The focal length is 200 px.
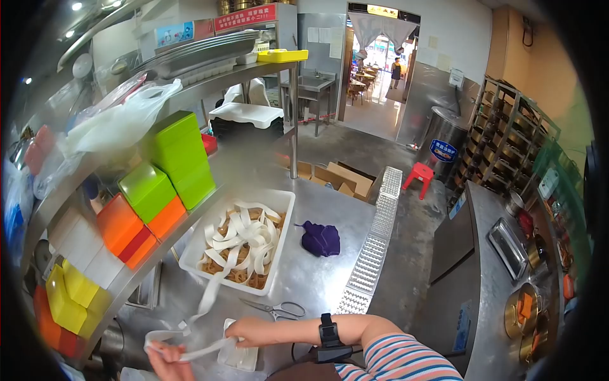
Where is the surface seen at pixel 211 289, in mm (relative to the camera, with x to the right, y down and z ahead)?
(-238, 262, 430)

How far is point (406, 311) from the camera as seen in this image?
3.770 feet

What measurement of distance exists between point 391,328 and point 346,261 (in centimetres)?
41.0

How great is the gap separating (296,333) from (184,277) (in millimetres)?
544

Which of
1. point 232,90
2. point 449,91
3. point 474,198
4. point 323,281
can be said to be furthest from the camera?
point 449,91

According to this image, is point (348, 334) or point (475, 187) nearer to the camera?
point (348, 334)

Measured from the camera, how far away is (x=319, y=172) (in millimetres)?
1757

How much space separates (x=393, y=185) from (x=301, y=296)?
6.335 ft

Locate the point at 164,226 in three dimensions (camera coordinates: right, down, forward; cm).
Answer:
(-34.4, 9.2, 40.0)

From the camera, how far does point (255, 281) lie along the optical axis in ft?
1.93

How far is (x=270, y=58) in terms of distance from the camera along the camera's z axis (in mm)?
487

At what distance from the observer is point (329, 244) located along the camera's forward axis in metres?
0.70

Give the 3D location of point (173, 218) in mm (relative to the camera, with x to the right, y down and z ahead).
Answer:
(-328, 74, 422)

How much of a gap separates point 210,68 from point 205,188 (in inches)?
12.49

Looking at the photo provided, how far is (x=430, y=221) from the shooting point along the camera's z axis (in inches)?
72.11

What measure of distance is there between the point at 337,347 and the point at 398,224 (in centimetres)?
172.3

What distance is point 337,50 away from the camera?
228.8cm

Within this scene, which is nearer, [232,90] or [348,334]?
[348,334]

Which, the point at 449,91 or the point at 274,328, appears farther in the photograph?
the point at 449,91

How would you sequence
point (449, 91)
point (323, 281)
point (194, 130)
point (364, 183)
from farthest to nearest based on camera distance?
point (449, 91) > point (364, 183) > point (323, 281) > point (194, 130)

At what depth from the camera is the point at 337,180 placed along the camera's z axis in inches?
65.09

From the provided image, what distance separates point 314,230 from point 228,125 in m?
0.51

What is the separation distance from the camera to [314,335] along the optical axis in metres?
0.30
